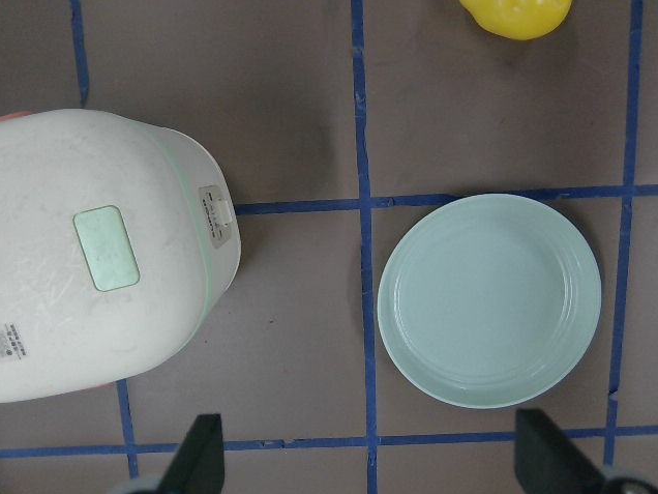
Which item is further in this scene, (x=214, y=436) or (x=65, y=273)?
(x=65, y=273)

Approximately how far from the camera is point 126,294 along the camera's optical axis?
0.891 ft

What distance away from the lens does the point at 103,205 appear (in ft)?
0.86

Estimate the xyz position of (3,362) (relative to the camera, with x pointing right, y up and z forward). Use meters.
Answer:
(-0.188, -0.067, 0.276)

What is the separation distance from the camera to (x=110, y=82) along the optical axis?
427 mm

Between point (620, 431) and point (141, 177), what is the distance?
50.3 cm

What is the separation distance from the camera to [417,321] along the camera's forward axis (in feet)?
1.48

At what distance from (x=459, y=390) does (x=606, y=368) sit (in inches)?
5.82

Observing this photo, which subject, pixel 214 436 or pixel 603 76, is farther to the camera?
pixel 603 76

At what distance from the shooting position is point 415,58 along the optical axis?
16.38 inches

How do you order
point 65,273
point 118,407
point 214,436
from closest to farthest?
1. point 214,436
2. point 65,273
3. point 118,407

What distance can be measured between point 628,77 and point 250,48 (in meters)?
0.33

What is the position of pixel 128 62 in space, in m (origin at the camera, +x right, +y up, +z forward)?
(-0.177, 0.163, 0.424)

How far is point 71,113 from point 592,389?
19.72 inches

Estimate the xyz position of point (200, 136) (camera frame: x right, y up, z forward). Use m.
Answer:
(-0.117, 0.100, 0.434)

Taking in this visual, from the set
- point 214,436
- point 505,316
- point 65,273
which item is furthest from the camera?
point 505,316

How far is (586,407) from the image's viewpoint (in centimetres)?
47.4

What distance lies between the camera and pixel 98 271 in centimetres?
26.7

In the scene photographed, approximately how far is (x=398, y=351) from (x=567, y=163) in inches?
9.08

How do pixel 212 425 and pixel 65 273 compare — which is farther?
pixel 65 273

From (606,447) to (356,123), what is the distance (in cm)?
41.0

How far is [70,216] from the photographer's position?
262mm

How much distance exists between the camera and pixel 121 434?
0.49 metres
